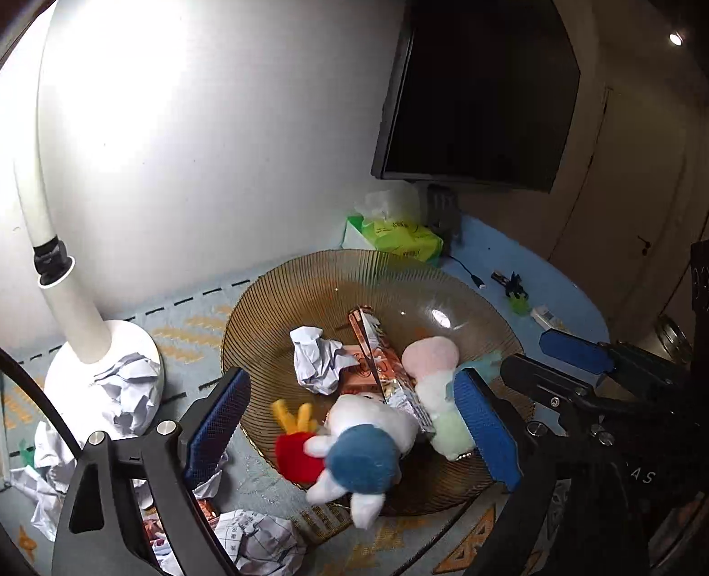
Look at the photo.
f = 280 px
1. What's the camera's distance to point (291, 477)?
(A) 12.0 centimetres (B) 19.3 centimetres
(A) 12.0 centimetres
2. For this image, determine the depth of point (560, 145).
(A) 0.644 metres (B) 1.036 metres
(A) 0.644 metres
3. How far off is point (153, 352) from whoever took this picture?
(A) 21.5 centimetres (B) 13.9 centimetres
(A) 21.5 centimetres
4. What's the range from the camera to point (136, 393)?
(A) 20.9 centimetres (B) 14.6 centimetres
(B) 14.6 centimetres
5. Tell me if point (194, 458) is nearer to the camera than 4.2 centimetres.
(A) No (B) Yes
(A) No
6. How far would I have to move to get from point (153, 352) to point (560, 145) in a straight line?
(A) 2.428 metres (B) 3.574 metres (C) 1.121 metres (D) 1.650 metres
(C) 1.121 metres
